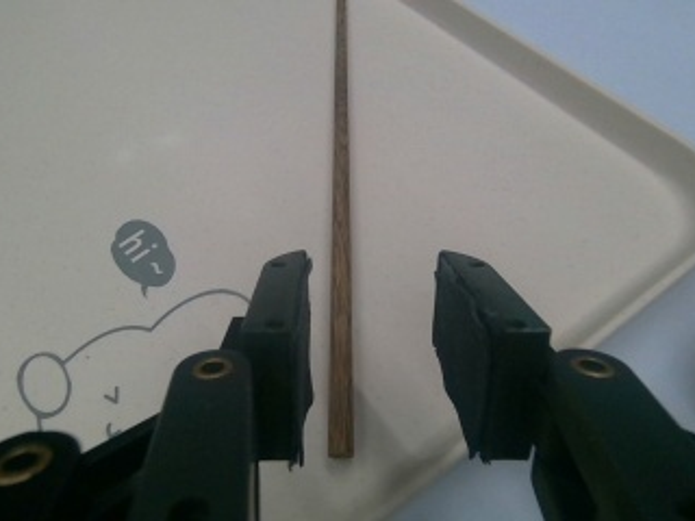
Between the rabbit drawing at (90, 367) and the tray at (633, 140), what's closest to the camera? -> The rabbit drawing
how far away is the surface at (157, 489) from the camera in this shot
Round it. -> ~5 cm
ok so the surface at (487, 385) and the surface at (313, 246), which one is further away from the camera in this shot -> The surface at (313, 246)
Is the chopstick at (339, 218) or is the surface at (276, 372) the farther one from the camera? -> The chopstick at (339, 218)
How far apart, point to point, are the chopstick at (339, 218) and the surface at (157, 489)? Round it. -> ~13 cm
